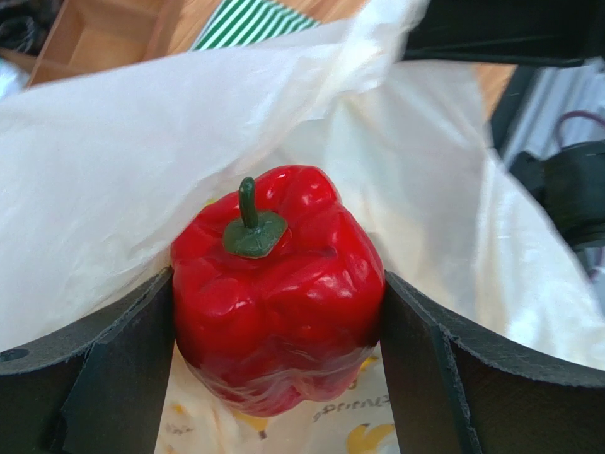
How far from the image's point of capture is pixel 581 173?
1.175ft

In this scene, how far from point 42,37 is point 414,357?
0.416 metres

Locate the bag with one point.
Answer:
[82, 161]

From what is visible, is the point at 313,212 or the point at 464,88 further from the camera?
the point at 464,88

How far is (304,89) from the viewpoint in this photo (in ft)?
0.498

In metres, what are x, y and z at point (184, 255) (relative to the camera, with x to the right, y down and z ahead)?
(-0.036, 0.008, 0.122)

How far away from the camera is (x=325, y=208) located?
4.96 inches

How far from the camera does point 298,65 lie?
0.495ft

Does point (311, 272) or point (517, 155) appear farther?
point (517, 155)

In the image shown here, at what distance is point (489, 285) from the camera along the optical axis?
16.8 centimetres

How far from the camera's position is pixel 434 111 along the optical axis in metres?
0.183

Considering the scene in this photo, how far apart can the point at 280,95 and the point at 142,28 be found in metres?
0.338

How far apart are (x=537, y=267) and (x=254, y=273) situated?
0.383 feet

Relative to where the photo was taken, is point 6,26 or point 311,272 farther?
point 6,26

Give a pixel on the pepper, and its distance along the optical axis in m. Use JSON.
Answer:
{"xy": [276, 273], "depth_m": 0.110}

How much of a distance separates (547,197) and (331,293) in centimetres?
35.9

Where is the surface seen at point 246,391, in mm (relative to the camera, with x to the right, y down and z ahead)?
(-17, 49, 121)

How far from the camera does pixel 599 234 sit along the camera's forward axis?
1.172 ft

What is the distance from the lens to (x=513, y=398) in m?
0.064
